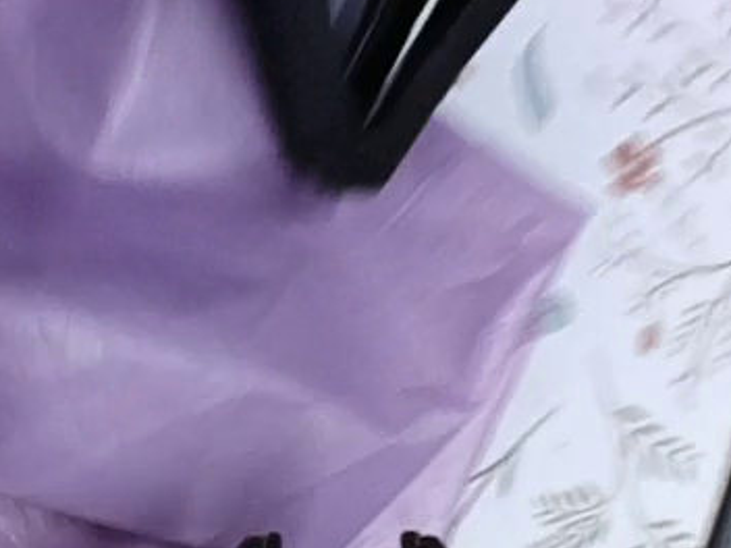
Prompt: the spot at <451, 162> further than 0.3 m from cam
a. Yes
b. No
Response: b.

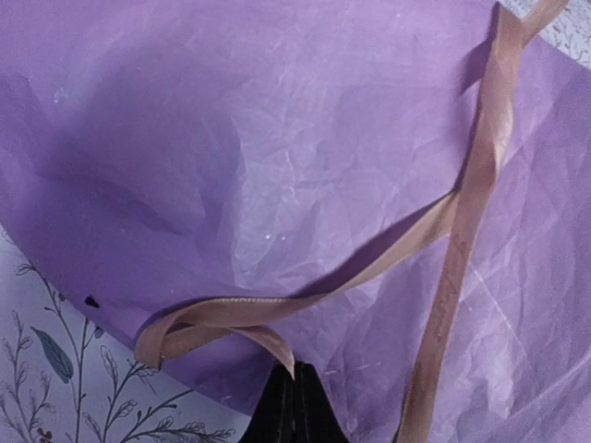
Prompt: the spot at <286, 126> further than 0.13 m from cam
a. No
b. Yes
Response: a.

